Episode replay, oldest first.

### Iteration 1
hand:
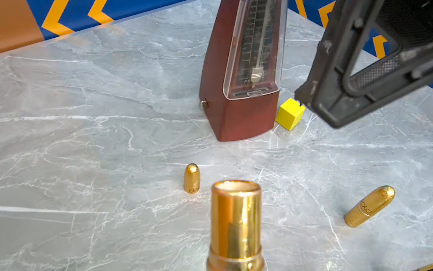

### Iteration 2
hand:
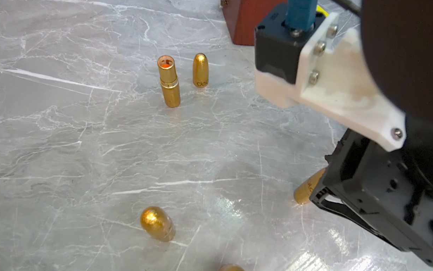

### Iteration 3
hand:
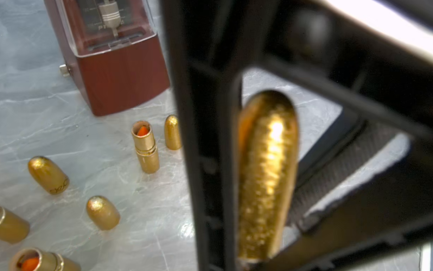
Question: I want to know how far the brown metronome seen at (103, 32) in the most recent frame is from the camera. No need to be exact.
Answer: 23cm.


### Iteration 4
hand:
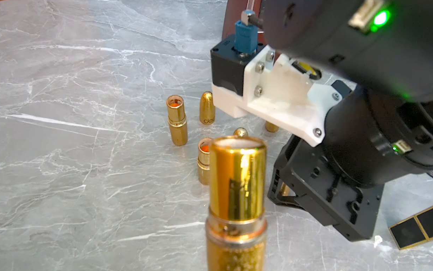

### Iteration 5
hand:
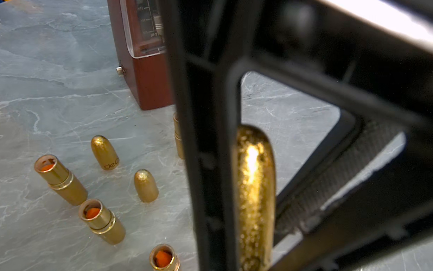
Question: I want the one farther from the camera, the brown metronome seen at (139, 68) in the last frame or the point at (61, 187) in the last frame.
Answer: The brown metronome seen at (139, 68) in the last frame.

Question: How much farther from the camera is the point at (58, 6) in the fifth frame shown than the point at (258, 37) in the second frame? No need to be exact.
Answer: 31cm.

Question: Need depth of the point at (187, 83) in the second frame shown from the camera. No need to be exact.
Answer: 30cm.

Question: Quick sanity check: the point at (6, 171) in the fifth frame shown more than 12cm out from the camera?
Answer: Yes.

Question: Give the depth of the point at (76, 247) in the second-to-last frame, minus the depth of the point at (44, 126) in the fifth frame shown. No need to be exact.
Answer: -8cm.

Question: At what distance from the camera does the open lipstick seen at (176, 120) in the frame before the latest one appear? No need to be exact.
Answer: 24cm.

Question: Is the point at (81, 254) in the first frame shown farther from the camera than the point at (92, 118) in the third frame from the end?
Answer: No.

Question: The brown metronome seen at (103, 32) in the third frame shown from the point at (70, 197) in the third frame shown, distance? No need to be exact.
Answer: 14cm.

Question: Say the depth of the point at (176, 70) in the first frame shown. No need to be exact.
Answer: 43cm.

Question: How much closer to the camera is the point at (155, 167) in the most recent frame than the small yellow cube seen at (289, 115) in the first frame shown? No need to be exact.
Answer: 8cm.

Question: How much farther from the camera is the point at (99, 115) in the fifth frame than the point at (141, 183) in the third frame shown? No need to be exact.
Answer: 7cm.

